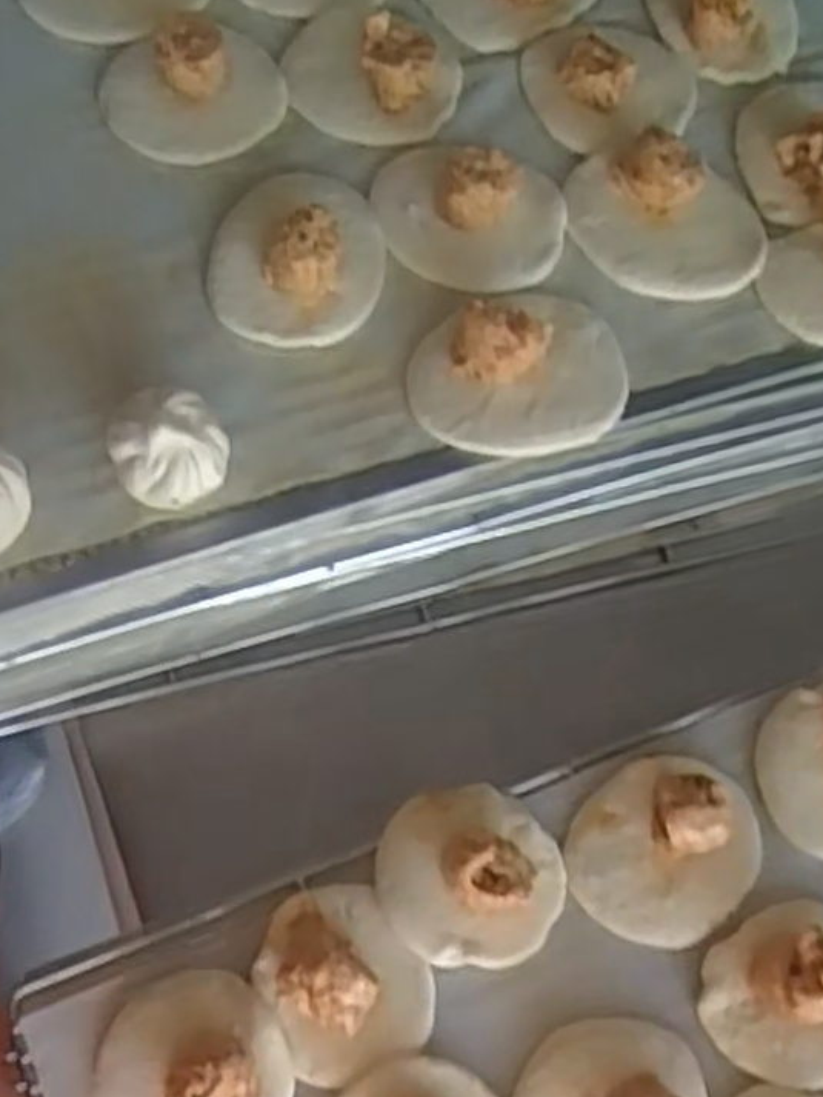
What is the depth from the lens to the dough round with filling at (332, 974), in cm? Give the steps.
Opposite edges: (300, 891), (380, 1061)
Physical span parallel to the image plane ≈ 8.6 cm
Span in pixels = sqrt((380 - 300)^2 + (1061 - 891)^2) = 188 px
Focal length ≈ 1180 px
Depth = focal length * physical span / span in pixels = 1180 * 8.6 / 188 = 54.0 cm
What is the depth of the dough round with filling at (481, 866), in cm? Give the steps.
Opposite edges: (374, 877), (566, 877)
Physical span parallel to the image plane ≈ 9.2 cm
Span in pixels = 566 - 374 = 192 px
Depth = focal length * physical span / span in pixels = 1180 * 9.2 / 192 = 56.5 cm
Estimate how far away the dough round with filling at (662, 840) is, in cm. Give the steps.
Opposite edges: (563, 852), (762, 852)
Physical span parallel to the image plane ≈ 9.6 cm
Span in pixels = 762 - 563 = 199 px
Depth = focal length * physical span / span in pixels = 1180 * 9.6 / 199 = 56.9 cm
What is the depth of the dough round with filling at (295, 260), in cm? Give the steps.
Opposite edges: (206, 261), (386, 260)
Physical span parallel to the image plane ≈ 9.1 cm
Span in pixels = sqrt((386 - 206)^2 + (261 - 260)^2) = 180 px
Depth = focal length * physical span / span in pixels = 1180 * 9.1 / 180 = 59.7 cm
